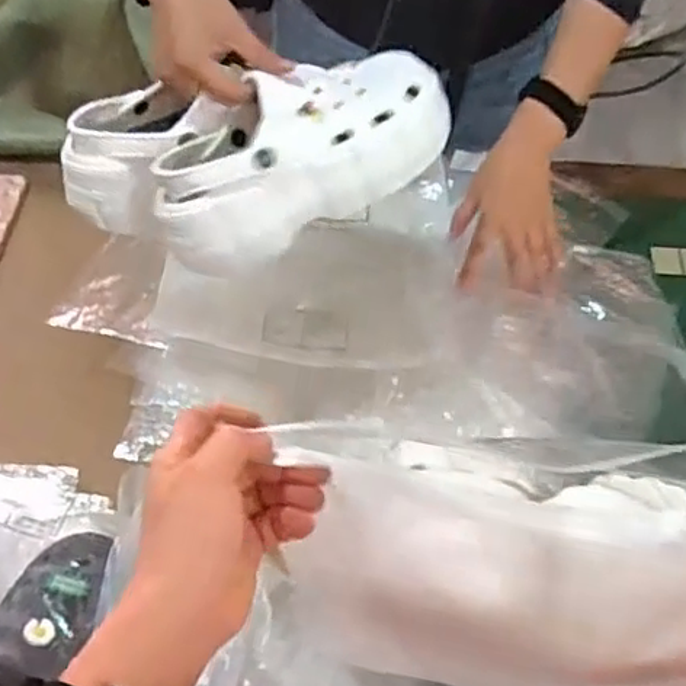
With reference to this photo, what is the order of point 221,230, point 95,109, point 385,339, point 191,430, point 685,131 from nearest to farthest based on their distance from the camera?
point 191,430 < point 221,230 < point 95,109 < point 385,339 < point 685,131

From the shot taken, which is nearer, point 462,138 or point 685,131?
point 462,138

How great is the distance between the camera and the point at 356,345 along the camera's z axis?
815 millimetres

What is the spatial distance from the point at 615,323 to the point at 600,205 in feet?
0.73

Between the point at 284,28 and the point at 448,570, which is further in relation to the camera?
the point at 284,28

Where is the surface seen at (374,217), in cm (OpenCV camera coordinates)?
(3.4, -13.8, 96.3)

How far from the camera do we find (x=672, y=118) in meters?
2.25

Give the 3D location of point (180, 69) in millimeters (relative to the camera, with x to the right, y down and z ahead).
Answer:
(-127, -215, 685)

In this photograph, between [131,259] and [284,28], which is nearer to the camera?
[131,259]

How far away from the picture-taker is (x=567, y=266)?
925mm

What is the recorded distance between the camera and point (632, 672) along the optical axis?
0.44 m

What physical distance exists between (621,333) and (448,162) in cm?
28.9

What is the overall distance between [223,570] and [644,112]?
7.207 feet

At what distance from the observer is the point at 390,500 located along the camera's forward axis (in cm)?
44.2

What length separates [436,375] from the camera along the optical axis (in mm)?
775

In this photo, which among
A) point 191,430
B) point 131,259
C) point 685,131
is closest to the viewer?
point 191,430

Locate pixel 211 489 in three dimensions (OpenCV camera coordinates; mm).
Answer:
(-56, 63, 376)

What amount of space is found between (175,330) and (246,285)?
0.10 m

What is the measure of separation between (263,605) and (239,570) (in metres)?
0.30

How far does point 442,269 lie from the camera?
2.896 feet

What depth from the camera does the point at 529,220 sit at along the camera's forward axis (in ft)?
2.91

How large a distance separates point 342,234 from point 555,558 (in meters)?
0.57

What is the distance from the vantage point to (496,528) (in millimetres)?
438
